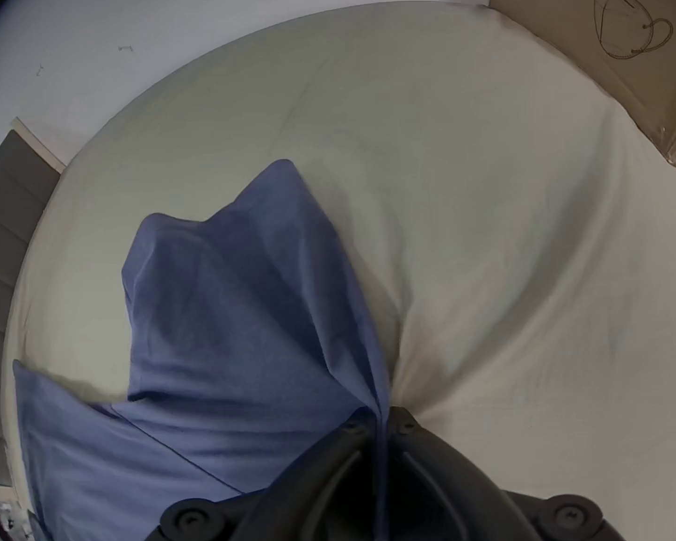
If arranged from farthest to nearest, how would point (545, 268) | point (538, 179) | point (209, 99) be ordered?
1. point (209, 99)
2. point (538, 179)
3. point (545, 268)

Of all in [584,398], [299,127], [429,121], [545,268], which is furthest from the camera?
[299,127]

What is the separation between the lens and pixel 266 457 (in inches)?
4.40

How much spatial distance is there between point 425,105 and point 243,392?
0.717 feet

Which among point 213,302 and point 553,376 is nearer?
point 553,376

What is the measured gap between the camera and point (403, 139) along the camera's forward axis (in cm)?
15.1

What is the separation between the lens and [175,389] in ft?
0.443

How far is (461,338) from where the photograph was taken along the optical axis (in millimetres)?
98

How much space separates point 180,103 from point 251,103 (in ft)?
0.621

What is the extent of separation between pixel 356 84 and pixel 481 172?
142mm

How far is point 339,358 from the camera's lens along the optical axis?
10.7cm

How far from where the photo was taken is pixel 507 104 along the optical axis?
0.154 metres

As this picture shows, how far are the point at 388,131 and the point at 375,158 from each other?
0.028 meters

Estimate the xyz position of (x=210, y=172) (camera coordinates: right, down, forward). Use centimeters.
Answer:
(-10.0, -7.7, 18.6)

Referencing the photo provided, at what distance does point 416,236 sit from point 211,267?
11.2cm

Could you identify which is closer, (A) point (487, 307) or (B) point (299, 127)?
(A) point (487, 307)

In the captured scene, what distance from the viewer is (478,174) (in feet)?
0.420

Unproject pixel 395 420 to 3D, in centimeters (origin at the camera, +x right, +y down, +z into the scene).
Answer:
(2.0, 5.4, 8.4)

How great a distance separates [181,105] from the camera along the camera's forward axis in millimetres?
300

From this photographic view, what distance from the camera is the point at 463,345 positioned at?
97 millimetres

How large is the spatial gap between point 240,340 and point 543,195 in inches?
7.13

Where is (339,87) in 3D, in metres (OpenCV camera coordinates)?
(-0.004, -0.160, 0.200)
